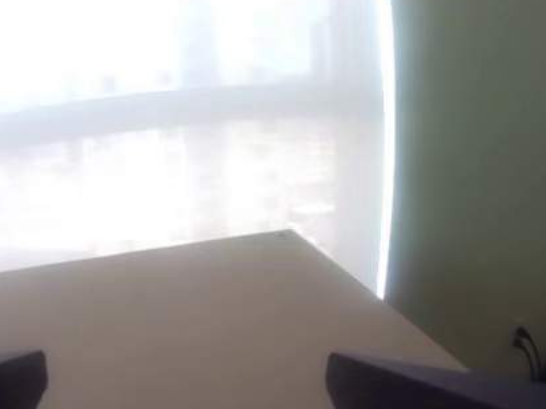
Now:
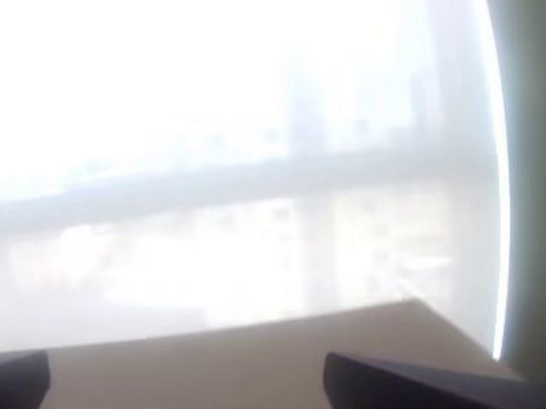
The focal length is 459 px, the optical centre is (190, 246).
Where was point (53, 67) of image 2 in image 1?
out of view
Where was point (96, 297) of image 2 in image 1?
out of view
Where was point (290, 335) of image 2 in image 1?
[165, 263]
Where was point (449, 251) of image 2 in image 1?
[334, 189]
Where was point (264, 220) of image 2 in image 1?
[144, 152]
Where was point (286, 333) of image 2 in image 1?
[161, 262]
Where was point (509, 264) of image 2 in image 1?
[397, 206]
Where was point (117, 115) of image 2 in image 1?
[1, 46]
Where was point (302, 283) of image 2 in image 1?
[183, 216]
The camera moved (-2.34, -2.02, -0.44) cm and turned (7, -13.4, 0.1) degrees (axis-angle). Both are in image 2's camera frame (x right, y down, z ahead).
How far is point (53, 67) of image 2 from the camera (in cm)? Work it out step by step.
Match in image 1: out of view, so can't triangulate
Estimated depth ≈ 71.3 cm
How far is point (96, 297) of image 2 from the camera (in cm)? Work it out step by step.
Match in image 1: out of view, so can't triangulate
Estimated depth ≈ 80.0 cm
